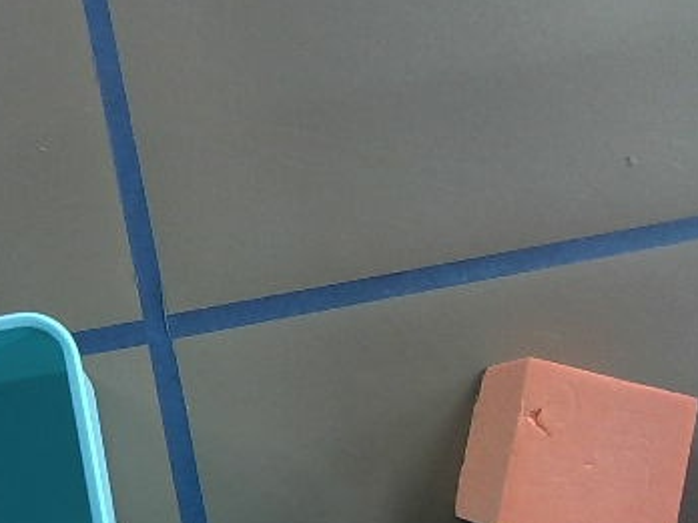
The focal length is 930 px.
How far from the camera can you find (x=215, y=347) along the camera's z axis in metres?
0.366

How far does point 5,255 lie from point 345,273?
13.5 cm

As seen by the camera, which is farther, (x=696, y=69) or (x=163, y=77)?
(x=696, y=69)

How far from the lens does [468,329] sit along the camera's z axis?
0.383 m

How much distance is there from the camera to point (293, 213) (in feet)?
1.245

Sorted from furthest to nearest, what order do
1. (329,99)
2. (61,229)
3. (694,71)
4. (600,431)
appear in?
(694,71) > (329,99) > (61,229) > (600,431)

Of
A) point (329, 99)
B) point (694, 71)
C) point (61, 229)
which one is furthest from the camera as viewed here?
point (694, 71)

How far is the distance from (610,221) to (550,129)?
0.151ft

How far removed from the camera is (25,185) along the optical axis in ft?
1.195

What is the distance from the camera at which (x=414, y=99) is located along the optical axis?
15.56 inches

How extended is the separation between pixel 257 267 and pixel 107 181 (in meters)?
0.069

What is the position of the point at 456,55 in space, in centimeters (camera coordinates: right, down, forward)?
(4.4, -8.6, 40.1)

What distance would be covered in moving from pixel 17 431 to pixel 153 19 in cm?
17.4

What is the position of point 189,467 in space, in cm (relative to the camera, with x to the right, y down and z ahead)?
(-6.2, 8.0, 35.6)

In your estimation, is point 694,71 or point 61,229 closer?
point 61,229

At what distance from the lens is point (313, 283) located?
1.234 ft

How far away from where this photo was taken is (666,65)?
0.415 metres

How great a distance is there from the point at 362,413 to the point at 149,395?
0.085m

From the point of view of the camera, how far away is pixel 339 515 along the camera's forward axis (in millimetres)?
362

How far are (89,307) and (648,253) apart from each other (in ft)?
0.759

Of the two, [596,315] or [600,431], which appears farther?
[596,315]

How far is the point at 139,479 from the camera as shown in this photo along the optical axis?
352mm

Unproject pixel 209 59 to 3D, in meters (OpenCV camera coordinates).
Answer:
(-0.057, -0.082, 0.384)
